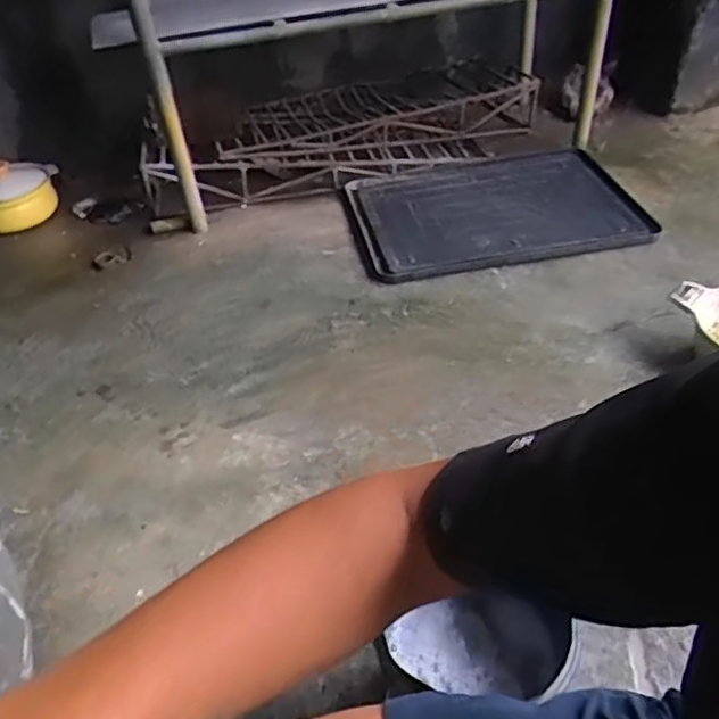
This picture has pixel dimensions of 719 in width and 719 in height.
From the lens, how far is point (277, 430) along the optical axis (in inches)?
50.07

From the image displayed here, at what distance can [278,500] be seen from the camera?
116.0 cm

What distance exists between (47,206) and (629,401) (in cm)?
199.4

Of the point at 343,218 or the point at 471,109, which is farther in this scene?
the point at 471,109

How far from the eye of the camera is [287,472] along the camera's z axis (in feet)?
3.90

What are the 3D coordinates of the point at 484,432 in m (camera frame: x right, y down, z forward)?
(0.230, 0.136, 1.251)

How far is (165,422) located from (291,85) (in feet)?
4.24

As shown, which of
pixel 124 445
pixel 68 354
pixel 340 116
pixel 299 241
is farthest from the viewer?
pixel 340 116

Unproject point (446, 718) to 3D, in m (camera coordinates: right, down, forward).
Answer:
(0.074, 0.304, 0.572)

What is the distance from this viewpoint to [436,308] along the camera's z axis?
152.0 centimetres

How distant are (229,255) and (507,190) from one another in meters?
0.79

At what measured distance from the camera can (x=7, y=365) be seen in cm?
146.6

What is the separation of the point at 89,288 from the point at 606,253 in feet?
4.16

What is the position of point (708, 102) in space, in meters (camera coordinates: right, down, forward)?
(1.184, -0.871, 2.299)

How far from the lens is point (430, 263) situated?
162.1 centimetres

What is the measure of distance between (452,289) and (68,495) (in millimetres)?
909

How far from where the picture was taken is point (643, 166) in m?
2.00

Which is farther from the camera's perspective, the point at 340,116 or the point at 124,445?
the point at 340,116

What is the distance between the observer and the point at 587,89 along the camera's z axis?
2.23m

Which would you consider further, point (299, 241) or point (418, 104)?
point (418, 104)

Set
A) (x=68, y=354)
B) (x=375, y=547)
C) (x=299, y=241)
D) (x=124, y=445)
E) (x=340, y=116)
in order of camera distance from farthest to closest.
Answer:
(x=340, y=116) → (x=299, y=241) → (x=68, y=354) → (x=124, y=445) → (x=375, y=547)

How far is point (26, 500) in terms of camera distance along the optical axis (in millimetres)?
1178

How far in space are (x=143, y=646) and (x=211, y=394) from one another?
1083mm
